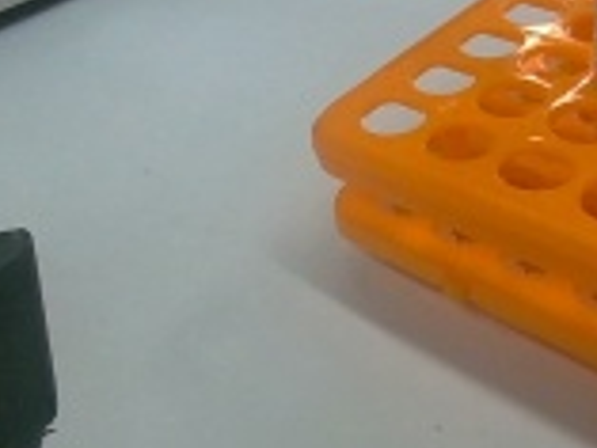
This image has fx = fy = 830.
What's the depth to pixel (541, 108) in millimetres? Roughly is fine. approx. 212 mm
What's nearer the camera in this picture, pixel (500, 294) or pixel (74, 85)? pixel (500, 294)
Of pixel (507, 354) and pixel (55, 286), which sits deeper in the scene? pixel (55, 286)
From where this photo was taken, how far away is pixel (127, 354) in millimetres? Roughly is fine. approx. 240 mm
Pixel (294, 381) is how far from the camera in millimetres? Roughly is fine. approx. 221 mm
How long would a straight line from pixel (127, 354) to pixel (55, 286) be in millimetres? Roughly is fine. approx. 44 mm
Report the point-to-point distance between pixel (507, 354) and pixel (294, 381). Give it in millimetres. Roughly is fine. approx. 57 mm
